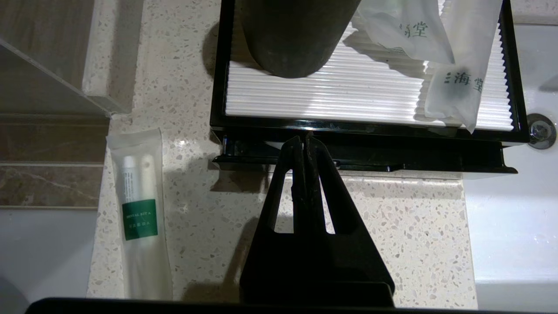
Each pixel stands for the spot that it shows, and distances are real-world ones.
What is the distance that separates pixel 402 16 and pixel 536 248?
0.399 metres

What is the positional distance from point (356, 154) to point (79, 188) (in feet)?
1.596

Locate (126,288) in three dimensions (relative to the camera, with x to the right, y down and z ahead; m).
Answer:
(-0.114, 0.097, 0.210)

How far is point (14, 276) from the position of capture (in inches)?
16.57

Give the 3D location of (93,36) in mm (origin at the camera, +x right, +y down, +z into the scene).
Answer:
(-140, -93, 213)

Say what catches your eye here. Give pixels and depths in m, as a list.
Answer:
- dental kit packet (139, 218): 0.215 m
- black ledge (392, 162): 0.202 m
- white ribbed floor (327, 95): 0.188 m

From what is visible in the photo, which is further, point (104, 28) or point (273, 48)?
point (104, 28)

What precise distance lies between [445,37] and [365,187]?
0.416 feet

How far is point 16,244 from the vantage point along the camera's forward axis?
1.414ft

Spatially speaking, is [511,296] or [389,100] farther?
[511,296]

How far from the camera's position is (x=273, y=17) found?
0.133 meters

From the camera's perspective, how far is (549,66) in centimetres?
36.3

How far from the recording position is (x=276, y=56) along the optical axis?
16.5 cm

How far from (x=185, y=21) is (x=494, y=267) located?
47.1 cm

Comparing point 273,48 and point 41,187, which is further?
point 41,187

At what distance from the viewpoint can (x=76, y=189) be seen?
47.8 centimetres

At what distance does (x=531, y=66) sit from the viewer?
0.361 meters

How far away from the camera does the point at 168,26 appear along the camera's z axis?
26.7cm
